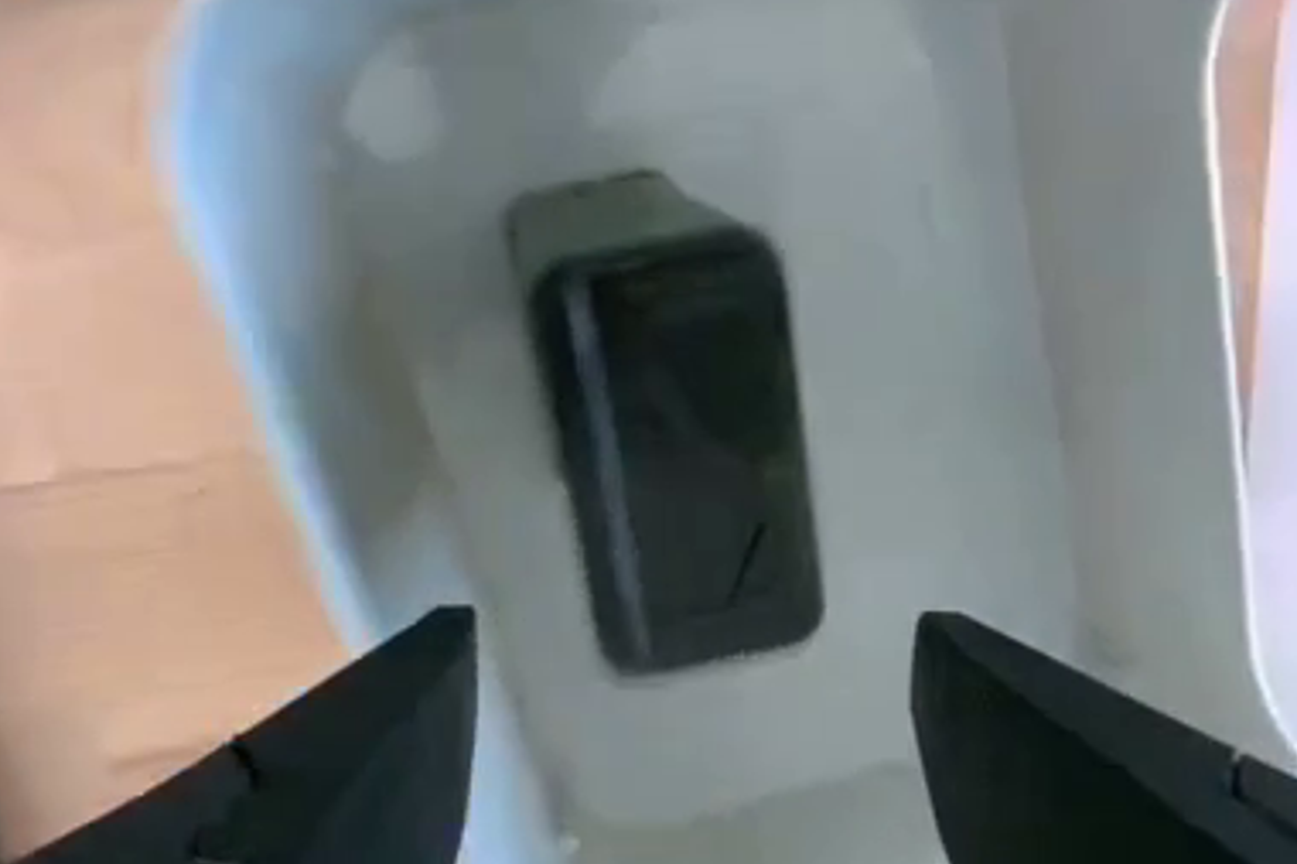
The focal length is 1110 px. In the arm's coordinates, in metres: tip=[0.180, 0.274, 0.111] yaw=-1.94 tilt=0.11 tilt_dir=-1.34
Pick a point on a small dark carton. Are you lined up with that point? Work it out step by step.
Small dark carton: pixel (667, 459)
Spot straight below the gripper: (646, 540)
Gap right in the image: about 0.002 m
Gap up in the image: about 0.011 m
Image right, in the arm's axes = (cos(yaw), sin(yaw)) = (cos(-1.94), sin(-1.94)) = (-0.361, -0.933)
Image up, in the arm's axes = (-sin(yaw), cos(yaw)) = (0.933, -0.361)
Move = gap right * image right + gap up * image up = 0.002 * (-0.361, -0.933) + 0.011 * (0.933, -0.361) = (0.010, -0.006) m
Target = tip + move = (0.180, 0.274) + (0.010, -0.006) = (0.190, 0.268) m
Distance to move = sqrt(0.010^2 + (-0.006)^2) = 0.012 m
Lined up (within 0.02 m)? 0.012 < 0.02, so yes
